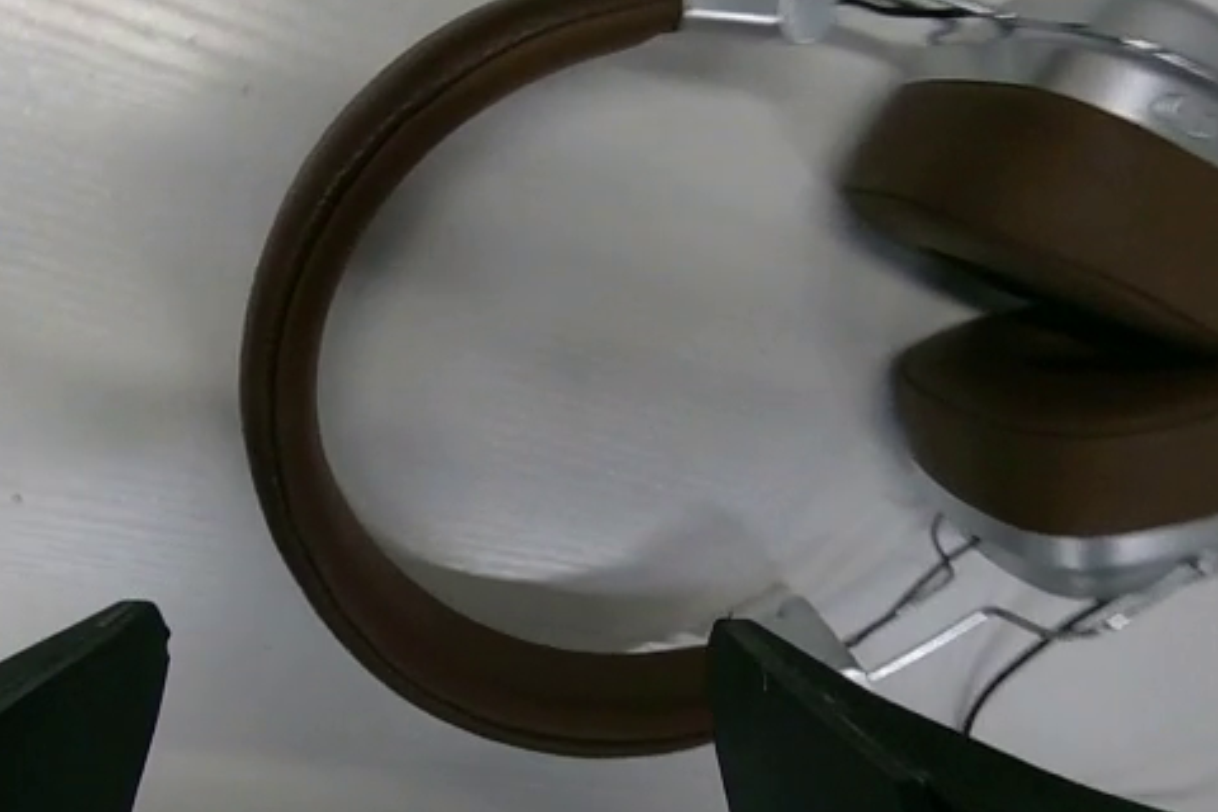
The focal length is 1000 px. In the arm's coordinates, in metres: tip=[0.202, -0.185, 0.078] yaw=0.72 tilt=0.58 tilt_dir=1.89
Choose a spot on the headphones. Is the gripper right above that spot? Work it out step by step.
Headphones: at (1074, 148)
Where the gripper would land: (361, 480)
Error right in the image: about 0.108 m
Error up in the image: about 0.069 m
Image right, in the arm's axes = (cos(yaw), sin(yaw)) = (cos(0.72), sin(0.72)) = (0.752, 0.659)
Image up, in the arm's axes = (-sin(yaw), cos(yaw)) = (-0.659, 0.752)
Move = error right * image right + error up * image up = 0.108 * (0.752, 0.659) + 0.069 * (-0.659, 0.752) = (0.036, 0.123) m
New position = tip + move = (0.202, -0.185) + (0.036, 0.123) = (0.238, -0.062) m
Distance to move = sqrt(0.036^2 + 0.123^2) = 0.128 m
Lined up (within 0.02 m)? 0.128 >= 0.02, so no
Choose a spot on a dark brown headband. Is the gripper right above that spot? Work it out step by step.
Dark brown headband: at (523, 694)
Where the gripper would land: (361, 480)
Error right in the image: about 0.030 m
Error up in the image: about -0.043 m
Image right, in the arm's axes = (cos(yaw), sin(yaw)) = (cos(0.72), sin(0.72)) = (0.752, 0.659)
Image up, in the arm's axes = (-sin(yaw), cos(yaw)) = (-0.659, 0.752)
Move = error right * image right + error up * image up = 0.030 * (0.752, 0.659) + (-0.043) * (-0.659, 0.752) = (0.051, -0.013) m
New position = tip + move = (0.202, -0.185) + (0.051, -0.013) = (0.253, -0.198) m
Distance to move = sqrt(0.051^2 + (-0.013)^2) = 0.053 m
Lined up (within 0.02 m)? 0.053 >= 0.02, so no
